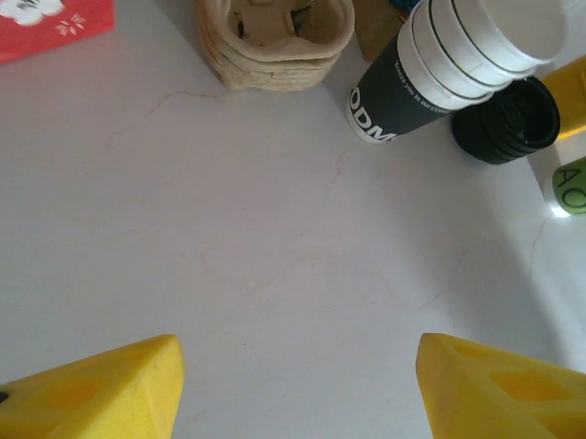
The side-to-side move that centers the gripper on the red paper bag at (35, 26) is 16.4 cm left.
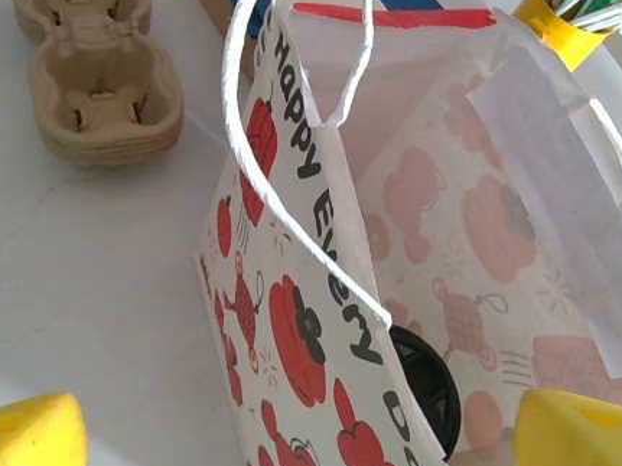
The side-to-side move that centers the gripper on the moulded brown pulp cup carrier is 15.3 cm left.
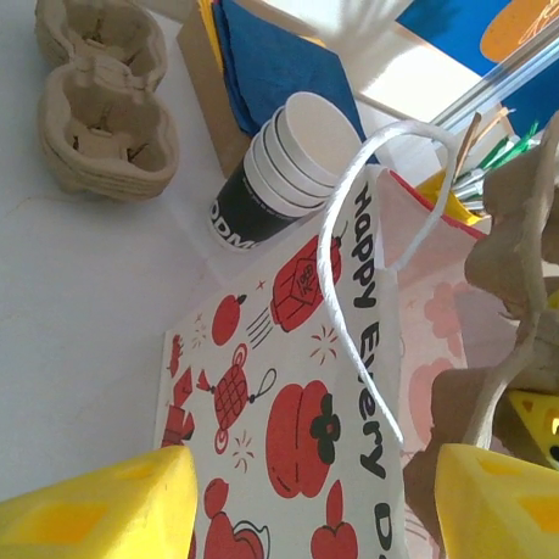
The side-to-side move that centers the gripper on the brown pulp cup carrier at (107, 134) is 18.2 cm left.
